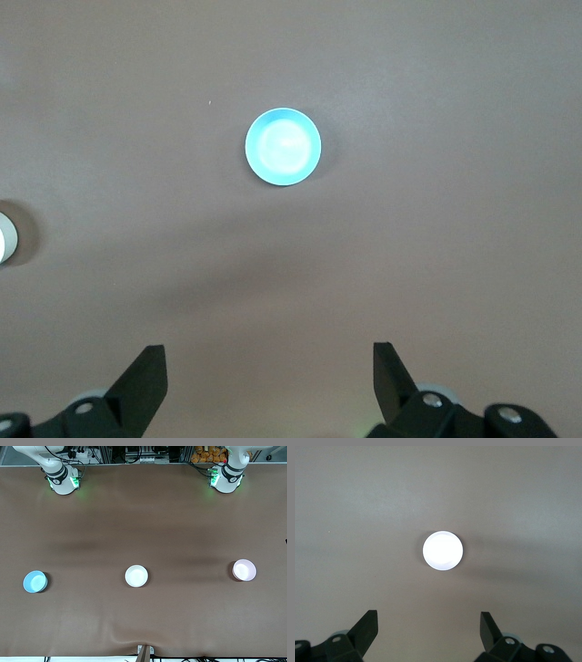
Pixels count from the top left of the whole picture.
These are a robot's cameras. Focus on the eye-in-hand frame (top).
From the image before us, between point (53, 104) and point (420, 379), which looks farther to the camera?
point (420, 379)

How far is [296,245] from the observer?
63.0 cm

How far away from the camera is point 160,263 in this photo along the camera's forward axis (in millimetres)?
641

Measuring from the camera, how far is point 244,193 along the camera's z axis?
617mm

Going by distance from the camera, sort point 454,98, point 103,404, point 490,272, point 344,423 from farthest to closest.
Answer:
point 344,423
point 490,272
point 454,98
point 103,404

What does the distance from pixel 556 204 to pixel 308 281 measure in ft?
1.484

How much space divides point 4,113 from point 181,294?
0.436m

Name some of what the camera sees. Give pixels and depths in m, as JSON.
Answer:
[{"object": "blue bowl", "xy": [283, 147], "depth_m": 0.594}, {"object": "white bowl", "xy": [5, 233], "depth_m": 0.607}]

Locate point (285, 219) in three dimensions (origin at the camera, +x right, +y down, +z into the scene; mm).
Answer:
(-15, -2, 623)

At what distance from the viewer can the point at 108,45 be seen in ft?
1.909

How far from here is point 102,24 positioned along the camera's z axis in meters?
0.577

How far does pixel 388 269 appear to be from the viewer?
63.2 cm

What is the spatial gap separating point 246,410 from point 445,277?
1.497 feet

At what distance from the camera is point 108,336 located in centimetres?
66.6

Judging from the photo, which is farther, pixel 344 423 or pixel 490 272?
pixel 344 423

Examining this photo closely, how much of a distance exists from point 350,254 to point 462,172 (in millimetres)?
238

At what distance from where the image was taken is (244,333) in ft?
2.156

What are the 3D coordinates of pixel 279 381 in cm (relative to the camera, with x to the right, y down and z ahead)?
(-2.8, 30.8, 67.1)
